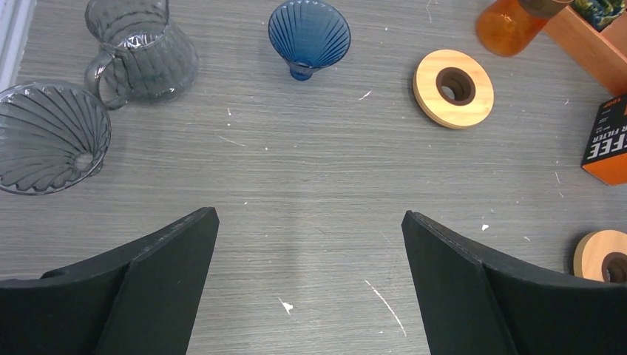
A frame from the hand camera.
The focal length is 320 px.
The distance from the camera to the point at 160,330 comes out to 3.7 in.
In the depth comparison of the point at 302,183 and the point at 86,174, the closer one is the point at 86,174.
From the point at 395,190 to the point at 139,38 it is 13.5 in.
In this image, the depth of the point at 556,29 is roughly 20.7 in.
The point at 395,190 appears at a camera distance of 16.5 in.
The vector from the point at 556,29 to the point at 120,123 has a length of 26.6 in.
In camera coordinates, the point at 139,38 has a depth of 13.0 in.
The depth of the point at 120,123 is 14.9 in.
